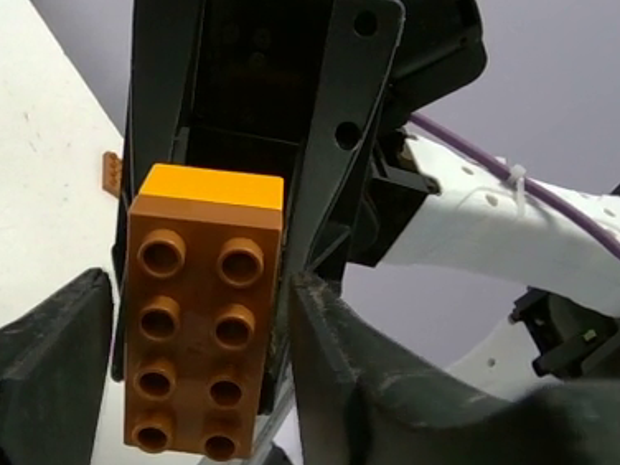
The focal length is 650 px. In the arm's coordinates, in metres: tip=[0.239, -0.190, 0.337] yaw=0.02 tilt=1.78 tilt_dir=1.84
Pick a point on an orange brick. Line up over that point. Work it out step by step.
Orange brick: pixel (205, 312)
Where the gripper would land: (198, 283)
Offset right in the picture ~ 0.001 m
Offset up in the picture ~ -0.011 m
Picture right, in the arm's axes = (cos(yaw), sin(yaw)) = (cos(0.02), sin(0.02)) = (1.000, 0.020)
Picture up, in the arm's axes = (-sin(yaw), cos(yaw)) = (-0.020, 1.000)
Move = offset right * picture right + offset up * picture up = 0.001 * (1.000, 0.020) + (-0.011) * (-0.020, 1.000) = (0.001, -0.011) m
Target = tip + move = (0.239, -0.190) + (0.001, -0.011) = (0.240, -0.201) m
Distance to move = sqrt(0.001**2 + (-0.011)**2) = 0.011 m
Already lined up (within 0.02 m)? 0.011 < 0.02, so yes
